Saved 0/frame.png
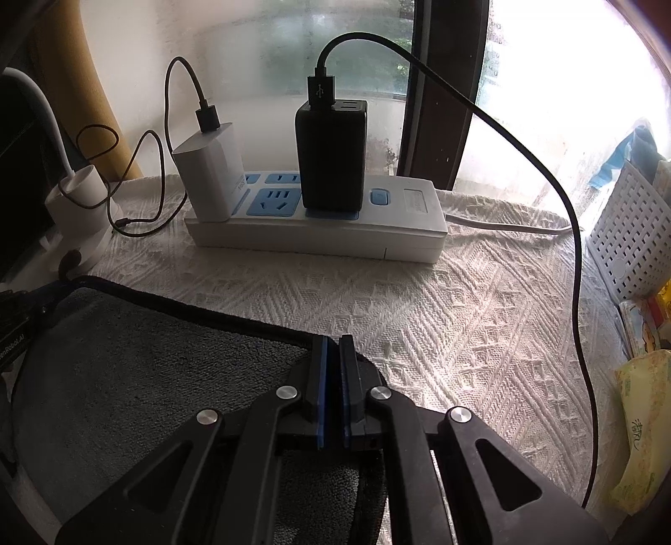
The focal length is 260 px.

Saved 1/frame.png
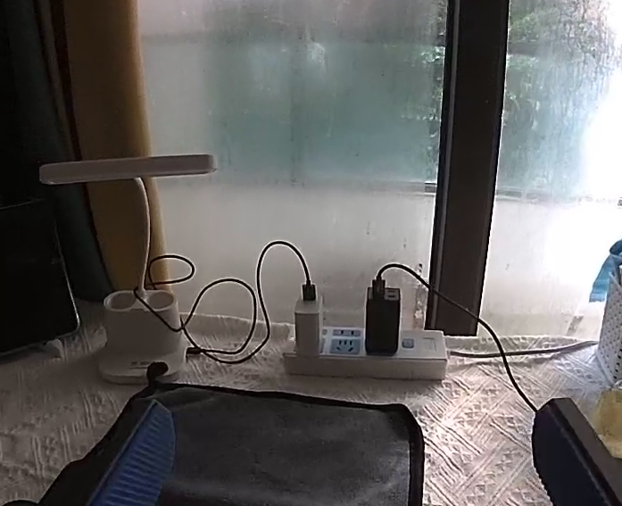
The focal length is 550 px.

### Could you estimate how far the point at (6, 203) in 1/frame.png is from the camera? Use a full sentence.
The point at (6, 203) in 1/frame.png appears at a camera distance of 67.9 centimeters.

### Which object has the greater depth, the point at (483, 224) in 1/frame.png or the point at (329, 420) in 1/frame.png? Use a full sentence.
Given the point at (483, 224) in 1/frame.png and the point at (329, 420) in 1/frame.png, the farther one from the lens is the point at (483, 224) in 1/frame.png.

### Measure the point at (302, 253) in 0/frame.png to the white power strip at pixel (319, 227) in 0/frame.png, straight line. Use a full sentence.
The Euclidean distance from the point at (302, 253) in 0/frame.png to the white power strip at pixel (319, 227) in 0/frame.png measures 2.5 centimeters.

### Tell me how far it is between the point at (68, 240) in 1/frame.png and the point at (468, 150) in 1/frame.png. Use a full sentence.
The straight-line distance between the point at (68, 240) in 1/frame.png and the point at (468, 150) in 1/frame.png is 53.2 centimeters.

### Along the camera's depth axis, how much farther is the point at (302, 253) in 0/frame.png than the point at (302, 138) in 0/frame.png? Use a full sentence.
Along the depth axis, the point at (302, 253) in 0/frame.png lies beyond the point at (302, 138) in 0/frame.png by 4.9 centimeters.

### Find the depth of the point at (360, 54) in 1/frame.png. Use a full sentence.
The z-distance from the camera to the point at (360, 54) in 1/frame.png is 68.6 centimeters.

